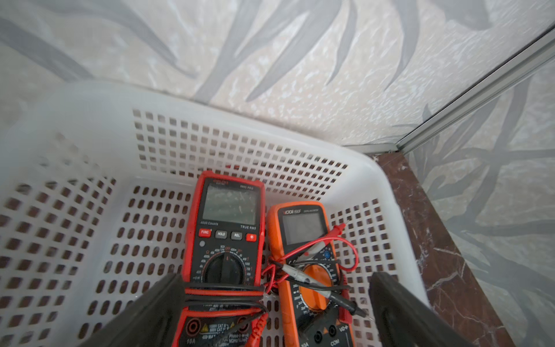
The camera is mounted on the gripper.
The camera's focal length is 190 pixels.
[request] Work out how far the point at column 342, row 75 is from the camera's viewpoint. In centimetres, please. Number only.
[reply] 27.1
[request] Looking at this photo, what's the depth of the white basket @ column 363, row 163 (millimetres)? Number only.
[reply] 256
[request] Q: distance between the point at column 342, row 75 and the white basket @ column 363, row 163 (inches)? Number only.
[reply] 4.7
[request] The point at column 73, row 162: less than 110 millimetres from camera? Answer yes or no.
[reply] No
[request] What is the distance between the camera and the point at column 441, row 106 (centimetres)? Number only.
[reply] 44.7
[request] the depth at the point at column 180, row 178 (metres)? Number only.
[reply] 0.248
